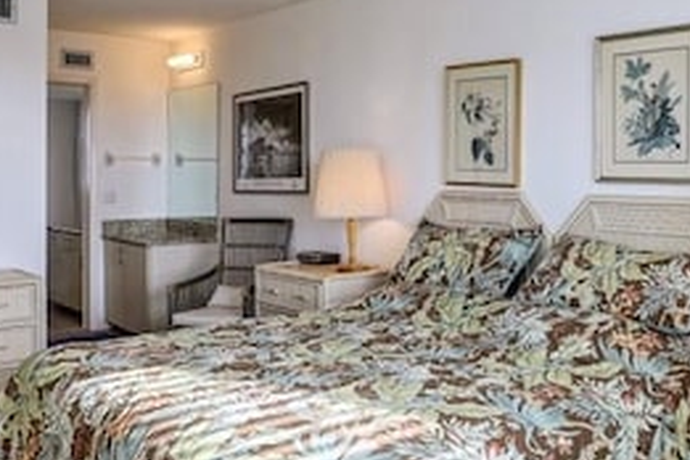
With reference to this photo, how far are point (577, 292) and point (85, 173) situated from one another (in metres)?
4.73

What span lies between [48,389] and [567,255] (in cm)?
201

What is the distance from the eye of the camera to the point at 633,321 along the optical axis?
289 centimetres

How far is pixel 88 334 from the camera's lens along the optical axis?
6.73 m

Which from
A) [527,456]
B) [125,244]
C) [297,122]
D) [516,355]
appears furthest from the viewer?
[125,244]

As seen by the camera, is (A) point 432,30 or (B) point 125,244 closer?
(A) point 432,30

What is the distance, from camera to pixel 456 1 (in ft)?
14.0

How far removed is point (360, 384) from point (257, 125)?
3.73 m

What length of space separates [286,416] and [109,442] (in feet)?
1.64

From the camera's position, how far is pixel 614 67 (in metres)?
3.41

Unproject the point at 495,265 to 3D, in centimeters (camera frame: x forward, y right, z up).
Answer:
(367, 71, -16)

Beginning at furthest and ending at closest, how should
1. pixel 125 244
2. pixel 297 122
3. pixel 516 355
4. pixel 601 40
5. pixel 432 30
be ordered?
pixel 125 244 → pixel 297 122 → pixel 432 30 → pixel 601 40 → pixel 516 355

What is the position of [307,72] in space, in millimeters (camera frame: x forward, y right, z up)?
(5471, -217, 1054)

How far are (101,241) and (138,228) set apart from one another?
0.94 feet

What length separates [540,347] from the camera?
283 cm

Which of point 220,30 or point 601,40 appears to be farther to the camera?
point 220,30

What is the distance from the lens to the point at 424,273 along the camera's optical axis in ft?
13.0

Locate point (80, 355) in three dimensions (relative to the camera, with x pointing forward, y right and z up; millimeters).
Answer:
(3069, -895, -433)

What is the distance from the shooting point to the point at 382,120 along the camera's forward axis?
190 inches

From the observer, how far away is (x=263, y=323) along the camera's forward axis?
11.6 ft

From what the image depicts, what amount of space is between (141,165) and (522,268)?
4.16 meters

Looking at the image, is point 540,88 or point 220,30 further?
point 220,30

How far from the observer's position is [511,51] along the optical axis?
3.93m
